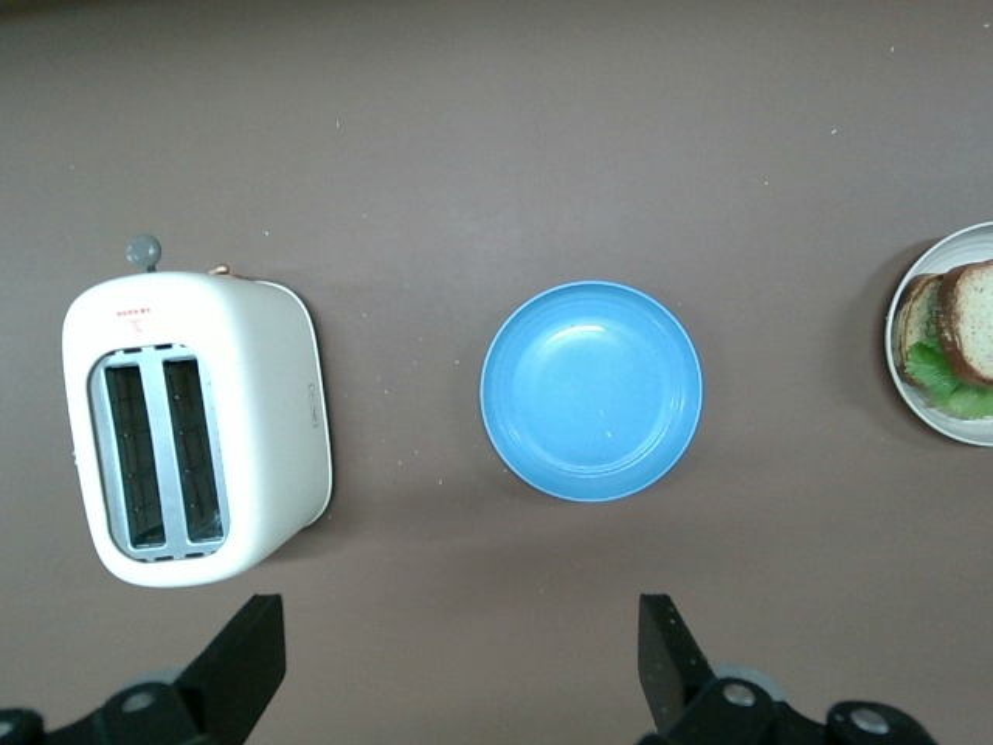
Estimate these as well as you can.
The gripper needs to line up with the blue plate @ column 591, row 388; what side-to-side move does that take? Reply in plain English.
Measured sideways from the fingers, the position of the blue plate @ column 591, row 388 is 4 inches right.
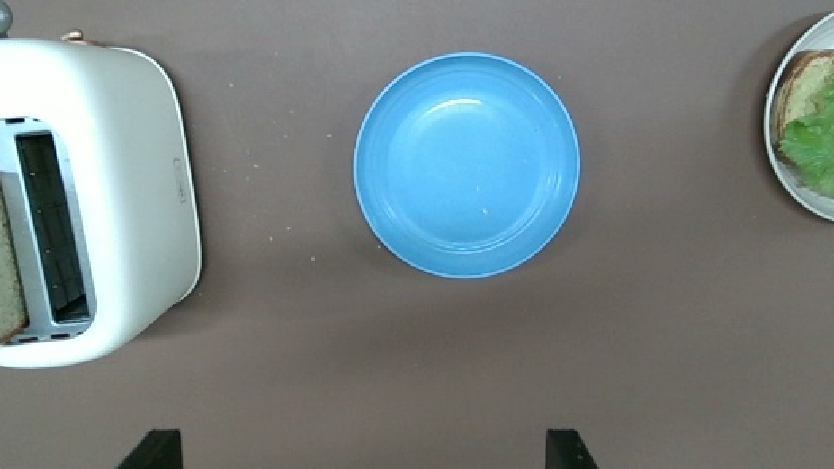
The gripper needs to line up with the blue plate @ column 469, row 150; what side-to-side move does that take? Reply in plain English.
Measured sideways from the fingers, the position of the blue plate @ column 469, row 150 is 3 inches right.
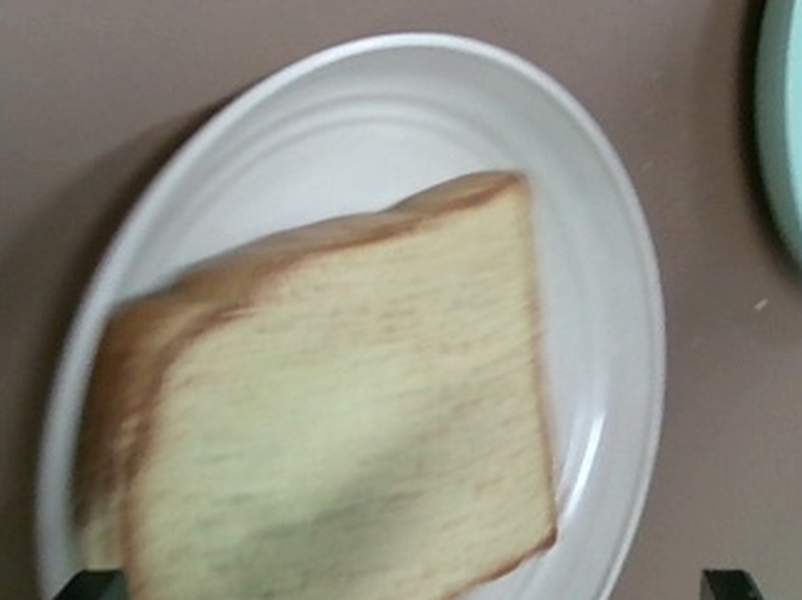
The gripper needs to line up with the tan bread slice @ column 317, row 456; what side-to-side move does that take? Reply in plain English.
Measured sideways from the fingers, the position of the tan bread slice @ column 317, row 456 is 1 inch left.
